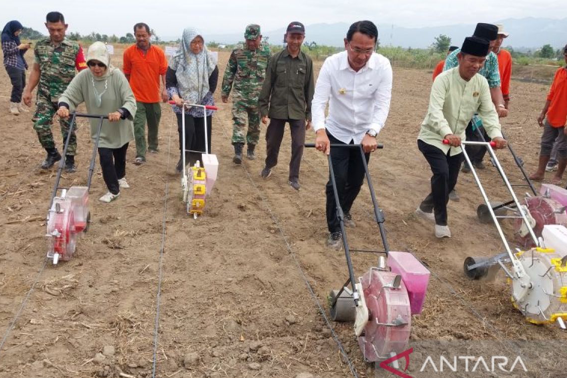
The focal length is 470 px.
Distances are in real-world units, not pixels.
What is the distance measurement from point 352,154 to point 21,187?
13.9ft

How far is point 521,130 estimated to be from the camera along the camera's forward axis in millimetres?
10747

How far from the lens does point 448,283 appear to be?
4237mm

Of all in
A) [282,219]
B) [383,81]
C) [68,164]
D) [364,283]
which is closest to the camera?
[364,283]

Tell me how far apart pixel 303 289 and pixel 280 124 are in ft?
10.2

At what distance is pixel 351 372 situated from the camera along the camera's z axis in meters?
3.00

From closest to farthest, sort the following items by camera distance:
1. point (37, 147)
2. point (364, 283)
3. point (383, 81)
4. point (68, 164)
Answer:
point (364, 283)
point (383, 81)
point (68, 164)
point (37, 147)

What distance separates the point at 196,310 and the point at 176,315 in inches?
6.1

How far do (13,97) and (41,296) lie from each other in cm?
820

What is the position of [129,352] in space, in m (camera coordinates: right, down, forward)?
(-1.02, 1.09, 3.09)

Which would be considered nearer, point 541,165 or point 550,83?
point 541,165

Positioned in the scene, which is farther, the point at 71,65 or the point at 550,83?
the point at 550,83

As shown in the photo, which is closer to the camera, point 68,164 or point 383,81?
point 383,81

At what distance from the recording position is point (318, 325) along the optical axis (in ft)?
11.5

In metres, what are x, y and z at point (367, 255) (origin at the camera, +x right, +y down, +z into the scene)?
(0.85, 0.67, 4.73)

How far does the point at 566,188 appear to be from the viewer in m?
6.69

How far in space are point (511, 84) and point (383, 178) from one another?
16585 mm

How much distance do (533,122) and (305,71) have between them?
803cm

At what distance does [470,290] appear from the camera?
4116 millimetres

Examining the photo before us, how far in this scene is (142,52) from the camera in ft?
22.9

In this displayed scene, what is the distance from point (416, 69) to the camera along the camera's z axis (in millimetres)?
32409

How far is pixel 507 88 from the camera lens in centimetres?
686

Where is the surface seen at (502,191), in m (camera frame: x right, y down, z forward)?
(3.16, 0.04, 6.71)
